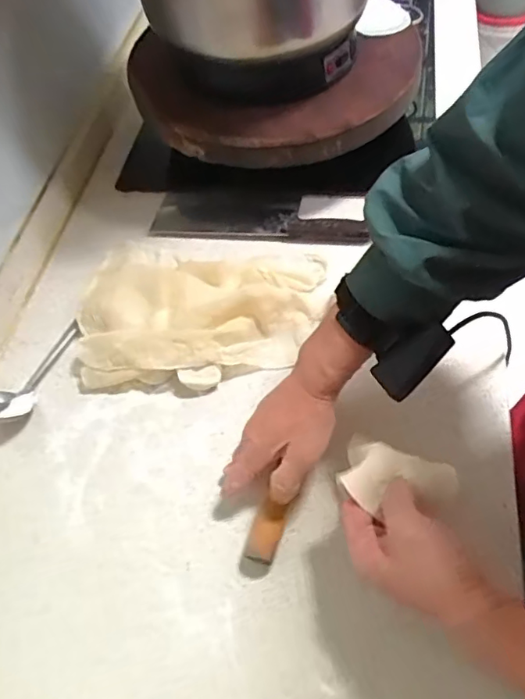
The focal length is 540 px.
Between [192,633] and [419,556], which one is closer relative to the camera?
[419,556]

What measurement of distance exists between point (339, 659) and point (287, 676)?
0.144 feet

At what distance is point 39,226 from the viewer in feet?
2.279

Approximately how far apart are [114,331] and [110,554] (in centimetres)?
21.8

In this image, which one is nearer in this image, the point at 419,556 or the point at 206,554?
the point at 419,556

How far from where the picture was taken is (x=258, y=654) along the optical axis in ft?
1.542

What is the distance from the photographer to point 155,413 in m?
0.590

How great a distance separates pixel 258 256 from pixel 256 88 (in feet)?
0.654

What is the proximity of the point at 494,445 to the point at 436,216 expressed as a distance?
25.7 centimetres

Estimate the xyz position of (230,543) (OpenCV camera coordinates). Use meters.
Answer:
(-0.025, 0.174, 0.516)

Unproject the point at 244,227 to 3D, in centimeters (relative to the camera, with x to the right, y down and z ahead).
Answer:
(-2.0, -15.5, 68.3)

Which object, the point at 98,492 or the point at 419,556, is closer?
the point at 419,556

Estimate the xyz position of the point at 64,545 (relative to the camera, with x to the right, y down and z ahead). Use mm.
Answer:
(-173, 174, 535)

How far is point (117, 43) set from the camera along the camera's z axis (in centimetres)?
82.4

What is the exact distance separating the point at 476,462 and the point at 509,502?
0.046 meters

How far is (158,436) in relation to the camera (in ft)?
1.894

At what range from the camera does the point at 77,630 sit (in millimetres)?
500

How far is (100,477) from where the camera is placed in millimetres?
562

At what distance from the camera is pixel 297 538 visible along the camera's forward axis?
1.651 ft

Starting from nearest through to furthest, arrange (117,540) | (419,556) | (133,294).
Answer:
(419,556), (117,540), (133,294)

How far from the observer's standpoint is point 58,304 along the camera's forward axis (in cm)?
68.5

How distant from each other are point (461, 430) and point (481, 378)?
0.061 meters

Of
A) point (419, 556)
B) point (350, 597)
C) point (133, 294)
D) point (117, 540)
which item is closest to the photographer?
point (419, 556)
